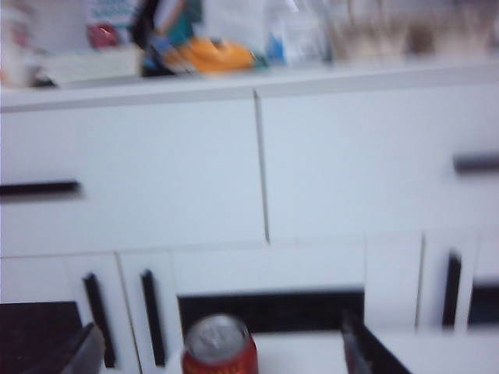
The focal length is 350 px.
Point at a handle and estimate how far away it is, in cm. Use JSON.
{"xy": [94, 298], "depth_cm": 48.0}
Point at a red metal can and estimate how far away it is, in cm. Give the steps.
Location: (221, 347)
Opposite edges: (185, 344), (255, 344)
Size in the image = 255 - 185 = 70 px
Real size ~ 6.0 cm
Depth = focal length * real size / size in the image = 350 * 6.0 / 70 = 30.0 cm
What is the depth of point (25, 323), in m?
0.512
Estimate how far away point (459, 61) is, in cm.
40.6
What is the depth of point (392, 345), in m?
0.446
